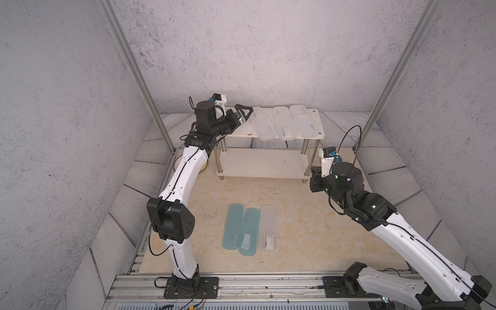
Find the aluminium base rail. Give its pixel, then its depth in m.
(274, 288), 0.757 m
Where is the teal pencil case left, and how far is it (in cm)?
(234, 220), 93.1 cm
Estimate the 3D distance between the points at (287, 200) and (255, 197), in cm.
16.4
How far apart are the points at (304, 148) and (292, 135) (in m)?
0.337
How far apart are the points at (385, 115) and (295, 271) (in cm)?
88.4
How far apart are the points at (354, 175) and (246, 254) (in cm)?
57.9
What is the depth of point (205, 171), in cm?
111.1
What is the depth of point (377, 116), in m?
1.062
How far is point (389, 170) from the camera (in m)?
0.986
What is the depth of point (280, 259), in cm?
81.9
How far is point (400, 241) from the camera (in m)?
0.429
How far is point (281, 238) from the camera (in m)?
0.876
